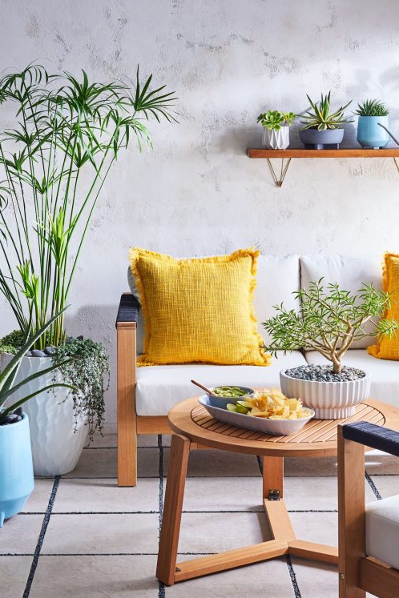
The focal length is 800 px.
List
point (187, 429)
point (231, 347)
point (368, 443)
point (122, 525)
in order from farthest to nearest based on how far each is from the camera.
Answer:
point (231, 347) → point (122, 525) → point (187, 429) → point (368, 443)

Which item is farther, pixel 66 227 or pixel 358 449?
pixel 66 227

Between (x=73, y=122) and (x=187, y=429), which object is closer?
(x=187, y=429)

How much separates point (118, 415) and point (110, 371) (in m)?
0.80

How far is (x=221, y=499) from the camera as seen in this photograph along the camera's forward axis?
3009 millimetres

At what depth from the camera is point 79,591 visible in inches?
90.8

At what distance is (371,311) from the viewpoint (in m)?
2.33

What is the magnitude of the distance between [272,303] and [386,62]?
1.29 meters

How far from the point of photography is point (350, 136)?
3811 millimetres

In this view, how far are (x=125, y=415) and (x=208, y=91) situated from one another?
5.22ft

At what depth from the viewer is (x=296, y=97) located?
3.79 m

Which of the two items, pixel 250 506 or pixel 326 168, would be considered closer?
pixel 250 506

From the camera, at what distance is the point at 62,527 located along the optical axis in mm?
2750

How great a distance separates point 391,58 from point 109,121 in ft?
4.46

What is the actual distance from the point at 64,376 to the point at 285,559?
1160mm

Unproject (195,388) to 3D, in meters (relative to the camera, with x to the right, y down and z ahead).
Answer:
(-0.02, 0.35, 3.09)

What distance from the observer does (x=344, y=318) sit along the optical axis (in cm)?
255

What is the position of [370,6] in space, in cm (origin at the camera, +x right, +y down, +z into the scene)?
(79, -136, 374)

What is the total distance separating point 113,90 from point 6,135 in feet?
1.79

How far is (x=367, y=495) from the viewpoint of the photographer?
3.04m

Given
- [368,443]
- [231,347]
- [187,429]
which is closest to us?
[368,443]

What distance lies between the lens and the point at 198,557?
8.26ft

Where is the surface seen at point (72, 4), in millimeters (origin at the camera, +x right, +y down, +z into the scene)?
(-579, -1343, 3666)
